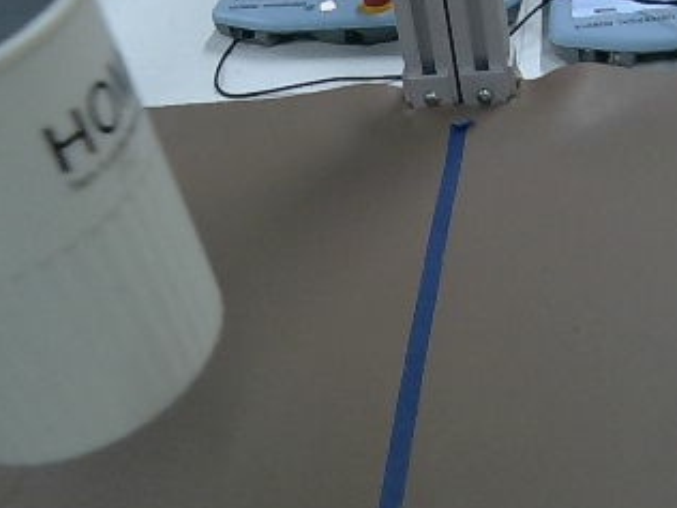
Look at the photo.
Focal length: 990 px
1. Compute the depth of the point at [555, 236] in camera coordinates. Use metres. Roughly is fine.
Roughly 0.51m from the viewpoint.
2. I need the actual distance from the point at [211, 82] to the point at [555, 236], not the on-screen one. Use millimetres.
It comes to 498mm.
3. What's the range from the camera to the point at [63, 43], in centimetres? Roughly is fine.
23cm from the camera.
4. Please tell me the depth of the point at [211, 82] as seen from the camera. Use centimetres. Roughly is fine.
92cm or so.
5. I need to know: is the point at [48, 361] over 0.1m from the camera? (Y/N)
Y
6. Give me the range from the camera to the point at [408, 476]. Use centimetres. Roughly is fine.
42cm or so.
